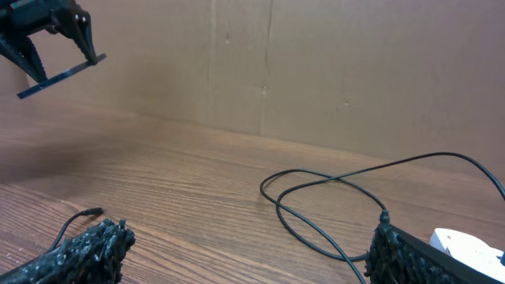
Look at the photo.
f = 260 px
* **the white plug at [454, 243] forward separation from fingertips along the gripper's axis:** 168 mm
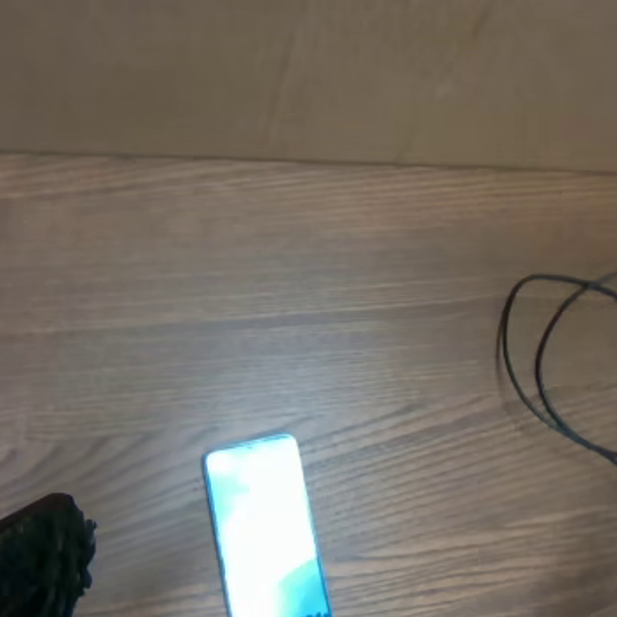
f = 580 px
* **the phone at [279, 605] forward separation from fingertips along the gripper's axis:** 228 mm
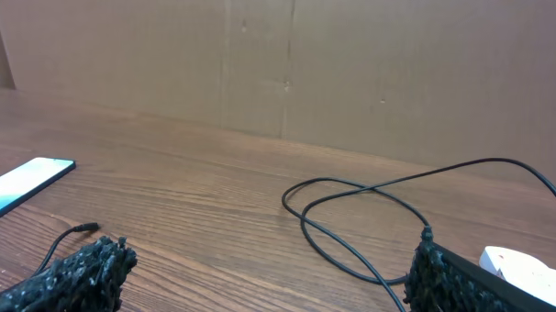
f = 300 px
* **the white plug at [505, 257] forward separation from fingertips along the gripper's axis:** 178 mm
